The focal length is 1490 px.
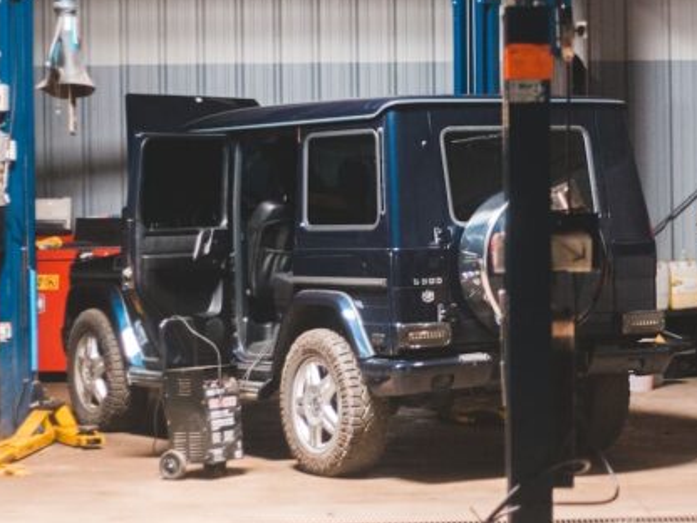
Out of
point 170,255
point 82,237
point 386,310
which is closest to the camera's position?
point 386,310

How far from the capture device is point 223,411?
8.58 metres

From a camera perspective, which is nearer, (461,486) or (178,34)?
(461,486)

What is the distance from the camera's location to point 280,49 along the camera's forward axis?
635 inches

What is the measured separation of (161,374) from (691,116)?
8.65 m

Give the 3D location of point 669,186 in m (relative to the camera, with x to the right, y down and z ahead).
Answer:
(3.48, -0.81, 15.88)

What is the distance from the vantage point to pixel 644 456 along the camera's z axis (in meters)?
8.93

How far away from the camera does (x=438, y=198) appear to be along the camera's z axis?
7904mm

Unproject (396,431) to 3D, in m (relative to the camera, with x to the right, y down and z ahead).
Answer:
(0.33, 1.15, 10.13)

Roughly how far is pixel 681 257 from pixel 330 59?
14.2 feet

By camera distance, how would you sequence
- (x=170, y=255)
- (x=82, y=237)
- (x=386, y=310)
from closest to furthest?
1. (x=386, y=310)
2. (x=170, y=255)
3. (x=82, y=237)

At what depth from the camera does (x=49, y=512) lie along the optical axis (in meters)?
7.73

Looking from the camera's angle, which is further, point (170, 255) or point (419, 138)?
point (170, 255)

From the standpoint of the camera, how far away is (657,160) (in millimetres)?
15892

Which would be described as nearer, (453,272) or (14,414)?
(453,272)

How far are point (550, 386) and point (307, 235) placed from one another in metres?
3.97

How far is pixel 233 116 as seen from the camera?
30.6 feet

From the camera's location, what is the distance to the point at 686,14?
1599cm

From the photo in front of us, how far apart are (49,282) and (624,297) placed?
7.04m

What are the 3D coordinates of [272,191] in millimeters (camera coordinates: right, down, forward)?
(-475, -441, 9520)

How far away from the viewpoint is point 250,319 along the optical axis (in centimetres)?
931

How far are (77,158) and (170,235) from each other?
6.67 meters

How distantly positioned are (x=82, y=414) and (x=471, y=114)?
397 cm
